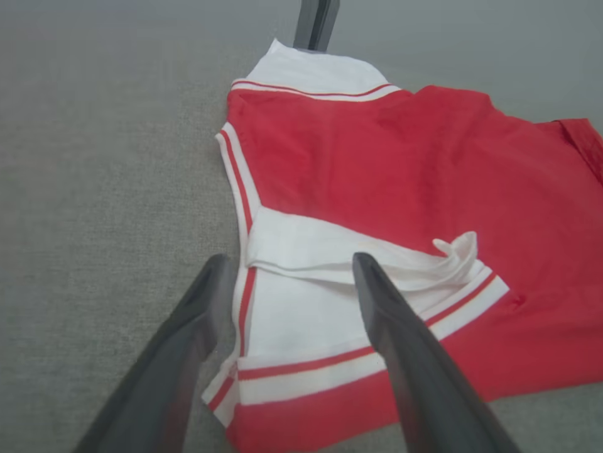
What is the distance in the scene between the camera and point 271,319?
140mm

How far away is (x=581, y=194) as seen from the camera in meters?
0.27

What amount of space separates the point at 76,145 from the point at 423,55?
71.1 cm

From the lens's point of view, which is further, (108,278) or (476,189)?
(476,189)

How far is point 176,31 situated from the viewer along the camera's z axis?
1.052 feet

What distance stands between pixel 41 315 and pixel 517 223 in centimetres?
30.0

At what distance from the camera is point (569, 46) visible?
0.67 metres

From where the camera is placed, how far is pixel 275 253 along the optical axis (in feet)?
0.50

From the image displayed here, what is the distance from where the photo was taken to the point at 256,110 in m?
0.23

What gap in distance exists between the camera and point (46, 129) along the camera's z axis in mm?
193

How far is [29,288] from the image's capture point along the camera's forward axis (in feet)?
0.45

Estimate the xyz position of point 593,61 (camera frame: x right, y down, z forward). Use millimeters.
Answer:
(673, -382, 698)

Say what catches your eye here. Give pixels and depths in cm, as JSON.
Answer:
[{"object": "grey fabric worktop", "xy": [41, 208], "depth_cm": 15.9}, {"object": "folded white sleeve", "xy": [298, 309], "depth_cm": 14.5}, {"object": "red shirt", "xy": [429, 208], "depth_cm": 21.6}]

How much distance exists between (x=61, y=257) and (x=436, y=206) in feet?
0.74

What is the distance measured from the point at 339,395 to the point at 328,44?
693 millimetres

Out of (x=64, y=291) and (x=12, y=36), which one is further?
(x=12, y=36)

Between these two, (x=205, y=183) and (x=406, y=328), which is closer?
(x=406, y=328)

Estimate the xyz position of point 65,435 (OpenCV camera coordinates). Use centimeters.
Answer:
(-9.4, 8.3, 11.2)
